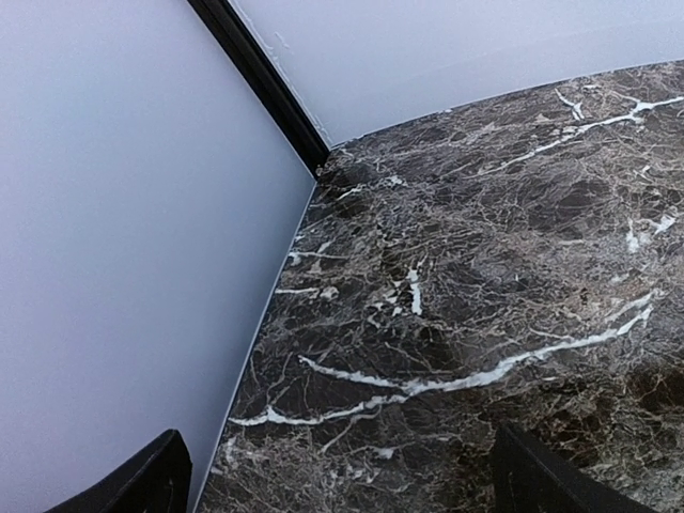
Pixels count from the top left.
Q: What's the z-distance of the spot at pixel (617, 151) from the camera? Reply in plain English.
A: Around 219 millimeters.
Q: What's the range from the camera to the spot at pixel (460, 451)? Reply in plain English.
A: I'd estimate 158 millimeters.
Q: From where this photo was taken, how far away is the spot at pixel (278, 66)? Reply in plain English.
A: Somewhere near 427 millimeters.
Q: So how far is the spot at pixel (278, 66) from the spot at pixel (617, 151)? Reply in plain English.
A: My estimate is 395 millimeters.
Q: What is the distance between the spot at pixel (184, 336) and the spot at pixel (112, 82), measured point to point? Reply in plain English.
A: Just about 234 millimeters.
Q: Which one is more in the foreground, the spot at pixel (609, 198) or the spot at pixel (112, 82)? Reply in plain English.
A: The spot at pixel (609, 198) is closer.
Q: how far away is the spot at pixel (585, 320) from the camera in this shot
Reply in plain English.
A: It's about 164 millimeters away.
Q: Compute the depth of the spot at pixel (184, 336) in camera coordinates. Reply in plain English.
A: Around 292 millimeters.
